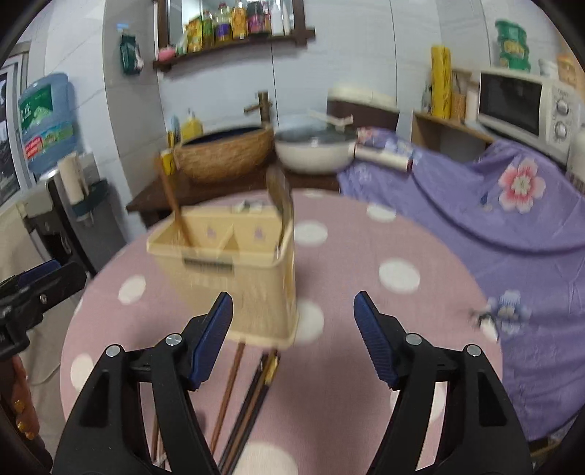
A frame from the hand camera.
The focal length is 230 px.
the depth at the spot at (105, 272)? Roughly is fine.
388 millimetres

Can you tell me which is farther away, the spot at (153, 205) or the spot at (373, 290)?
the spot at (153, 205)

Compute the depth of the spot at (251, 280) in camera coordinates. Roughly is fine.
183 millimetres

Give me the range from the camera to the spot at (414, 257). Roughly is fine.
362 millimetres

